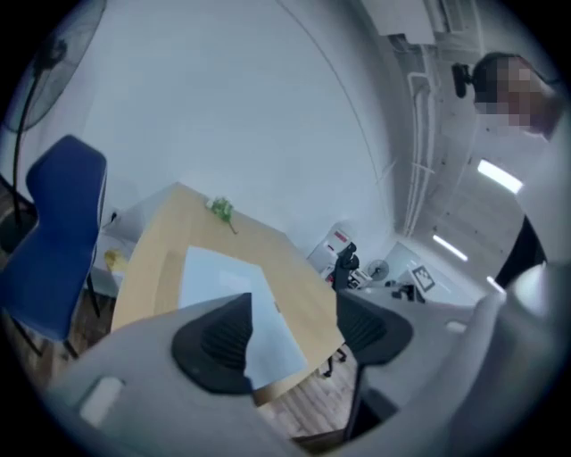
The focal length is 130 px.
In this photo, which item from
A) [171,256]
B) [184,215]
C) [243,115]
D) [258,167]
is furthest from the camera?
[258,167]

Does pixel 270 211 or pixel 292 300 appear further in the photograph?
pixel 270 211

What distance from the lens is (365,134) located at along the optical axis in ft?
4.256

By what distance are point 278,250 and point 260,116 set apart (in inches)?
36.19

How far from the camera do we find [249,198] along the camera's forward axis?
1.003m

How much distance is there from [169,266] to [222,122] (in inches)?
32.66

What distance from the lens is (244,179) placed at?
91.1cm

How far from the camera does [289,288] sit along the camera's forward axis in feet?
1.980

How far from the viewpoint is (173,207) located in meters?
0.467

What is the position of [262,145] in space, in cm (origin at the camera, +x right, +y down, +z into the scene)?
(-18.6, -57.3, 84.8)

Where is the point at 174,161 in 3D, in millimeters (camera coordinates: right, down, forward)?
(-691, -402, 615)

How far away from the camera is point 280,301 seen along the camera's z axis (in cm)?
48.5

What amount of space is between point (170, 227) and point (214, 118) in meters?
0.687

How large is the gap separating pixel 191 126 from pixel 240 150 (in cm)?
34.0

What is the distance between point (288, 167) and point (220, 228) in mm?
719

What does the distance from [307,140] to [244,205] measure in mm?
744

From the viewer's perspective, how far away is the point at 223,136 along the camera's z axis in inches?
27.16

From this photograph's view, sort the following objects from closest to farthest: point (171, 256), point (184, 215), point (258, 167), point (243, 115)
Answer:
point (171, 256)
point (184, 215)
point (243, 115)
point (258, 167)

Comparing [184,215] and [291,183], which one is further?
[291,183]

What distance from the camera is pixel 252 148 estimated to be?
82.3 centimetres

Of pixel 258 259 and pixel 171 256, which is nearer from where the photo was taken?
pixel 171 256

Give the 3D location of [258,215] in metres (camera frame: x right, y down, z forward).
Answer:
(-0.264, -0.104, 1.125)

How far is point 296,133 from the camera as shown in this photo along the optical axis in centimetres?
92.1
